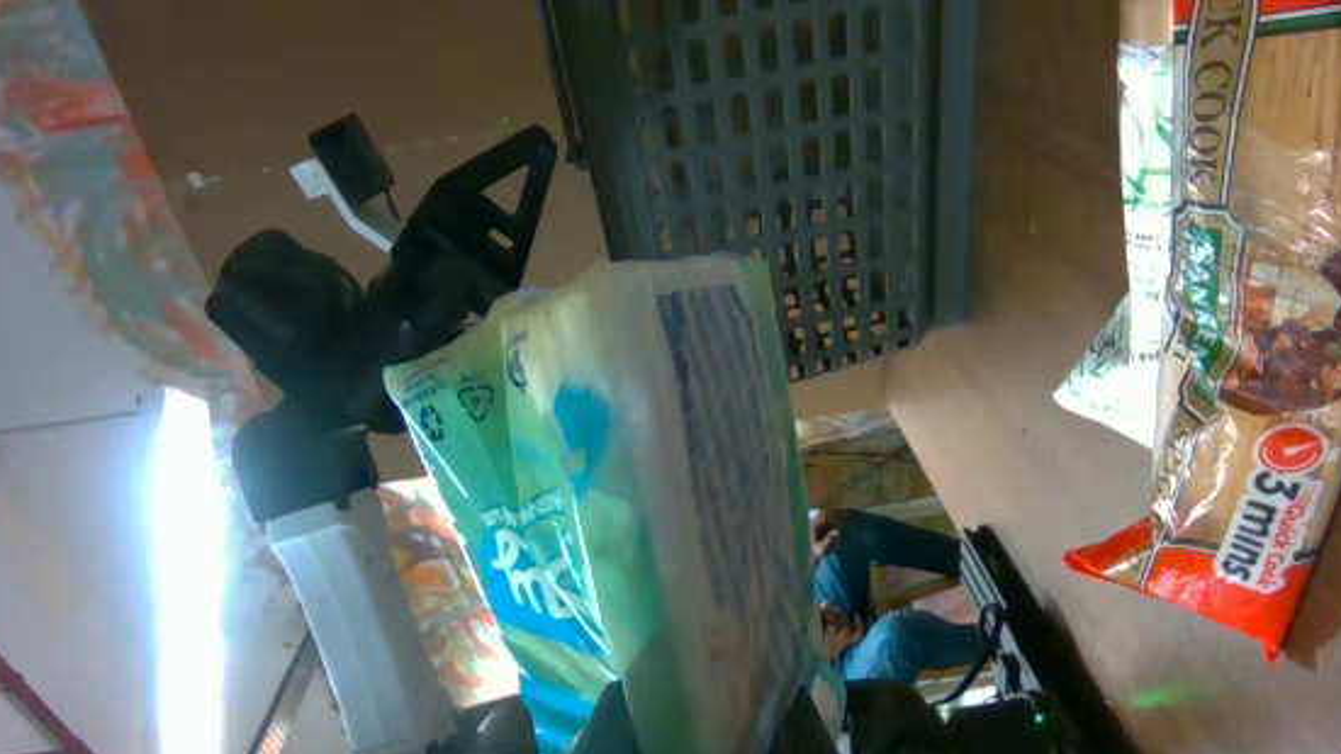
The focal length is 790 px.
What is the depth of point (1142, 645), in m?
0.448
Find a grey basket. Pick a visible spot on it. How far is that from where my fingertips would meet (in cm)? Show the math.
Where the fingertips would meet: pixel (702, 725), depth ≈ 9.5 cm
Grey basket: pixel (767, 130), depth ≈ 53.6 cm
Ahead = object depth − fingertip depth = 53.6 − 9.5 = 44.1 cm
Right of the fingertips ≈ 4.4 cm
Down from the fingertips ≈ -24.2 cm
Total distance = √(ahead² + right² + down²) = √(44.1² + 4.4² + (-24.2)²) = 50.5 cm
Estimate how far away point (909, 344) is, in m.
0.662
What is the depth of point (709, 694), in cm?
7.4
